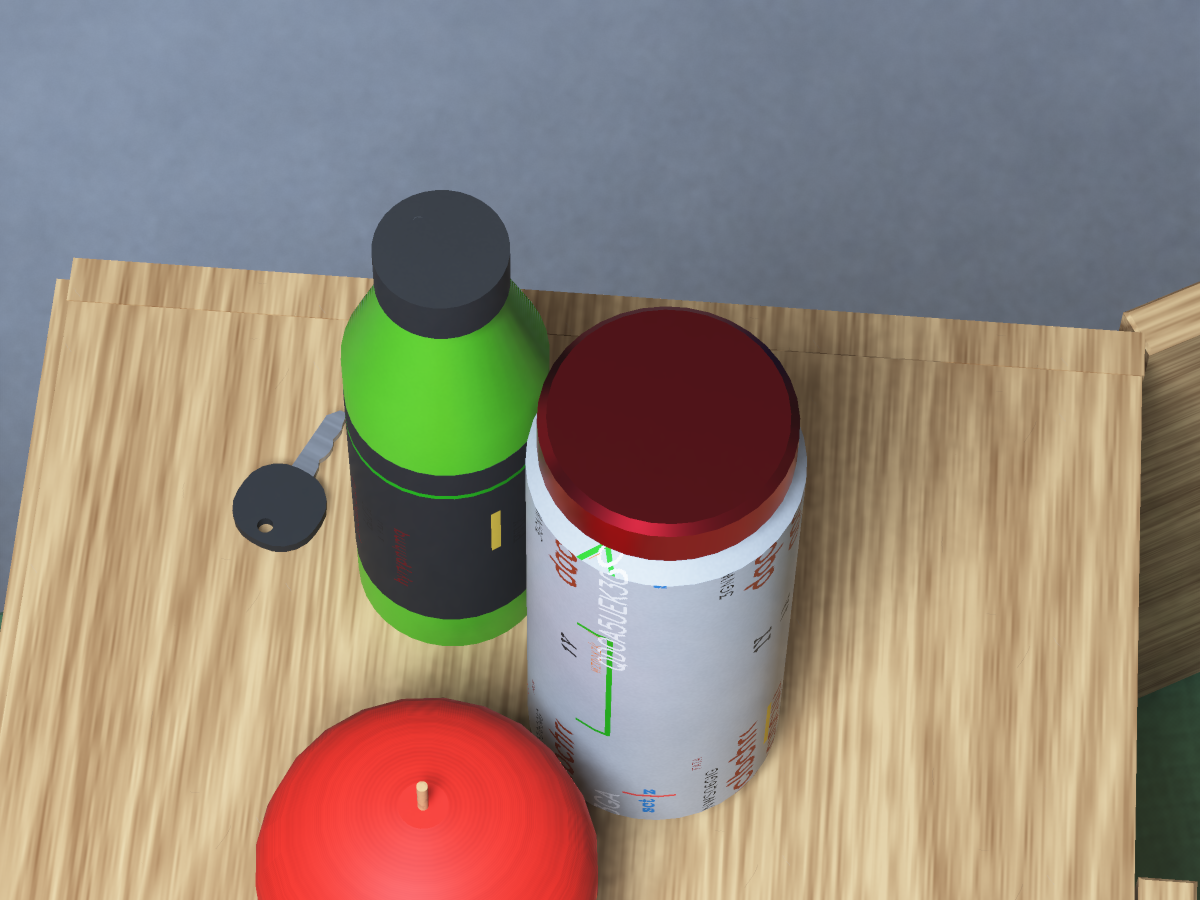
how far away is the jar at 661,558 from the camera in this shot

0.885 m

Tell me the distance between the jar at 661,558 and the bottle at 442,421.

0.073 m

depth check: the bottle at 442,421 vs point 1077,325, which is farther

point 1077,325

